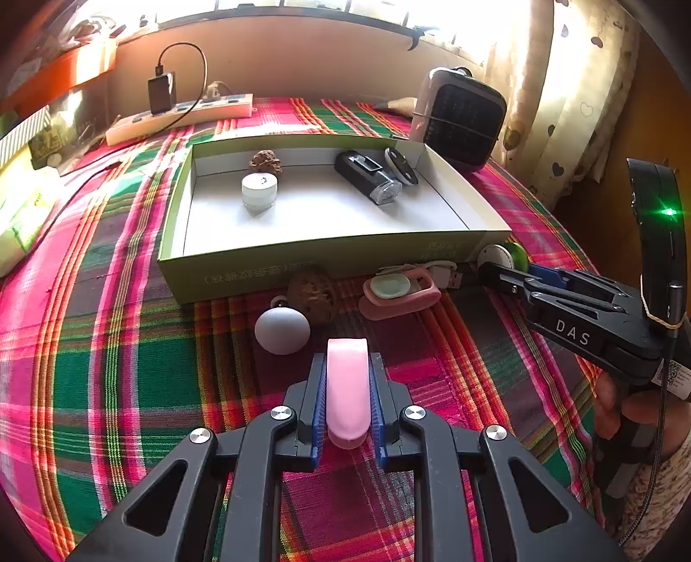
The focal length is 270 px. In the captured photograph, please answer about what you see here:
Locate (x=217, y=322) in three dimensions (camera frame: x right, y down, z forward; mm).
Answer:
(-69, 15, 130)

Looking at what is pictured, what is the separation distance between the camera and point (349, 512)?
0.288 feet

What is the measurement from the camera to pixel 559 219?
2.472 ft

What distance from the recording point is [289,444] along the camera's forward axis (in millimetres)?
67

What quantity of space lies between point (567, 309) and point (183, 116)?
46.9 centimetres

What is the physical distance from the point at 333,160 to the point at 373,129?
182mm

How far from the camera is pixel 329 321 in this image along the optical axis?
130mm

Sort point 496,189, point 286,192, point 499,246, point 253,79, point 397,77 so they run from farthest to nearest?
point 397,77
point 253,79
point 496,189
point 286,192
point 499,246

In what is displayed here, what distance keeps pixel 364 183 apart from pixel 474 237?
0.10 metres

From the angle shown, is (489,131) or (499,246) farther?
(489,131)

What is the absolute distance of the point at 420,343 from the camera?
147mm

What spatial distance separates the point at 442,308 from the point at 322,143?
0.18 m

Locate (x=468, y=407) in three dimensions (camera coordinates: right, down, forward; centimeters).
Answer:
(6.8, 6.3, 12.7)

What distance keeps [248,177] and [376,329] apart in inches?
5.74

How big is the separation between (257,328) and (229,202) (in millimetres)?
122

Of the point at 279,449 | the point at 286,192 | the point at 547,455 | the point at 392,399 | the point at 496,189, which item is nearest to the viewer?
the point at 279,449

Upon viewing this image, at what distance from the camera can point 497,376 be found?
5.57 inches

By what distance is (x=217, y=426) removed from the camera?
0.10m

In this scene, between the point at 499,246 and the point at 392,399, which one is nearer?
the point at 392,399

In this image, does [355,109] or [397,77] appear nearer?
[355,109]

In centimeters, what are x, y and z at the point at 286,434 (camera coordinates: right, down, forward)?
(-1.8, 4.3, 7.1)

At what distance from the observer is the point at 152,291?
5.17 inches

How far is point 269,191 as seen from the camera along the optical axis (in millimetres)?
179
